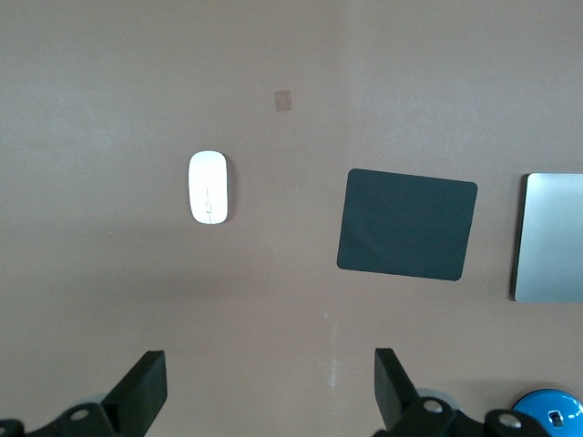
Question: What's the vertical misalignment between the gripper heading and the mouse near (207,168), seen in the wrist cam? (in inches) No need to be exact.
Answer: Up by 4 inches

Question: Before grasping the mouse near (207,168), does the gripper need to go left? Yes or no?
Answer: Yes

Question: Tool tip moves 6.6 inches along its heading. Still short of the mouse near (207,168) afterwards? Yes or no?
Answer: Yes

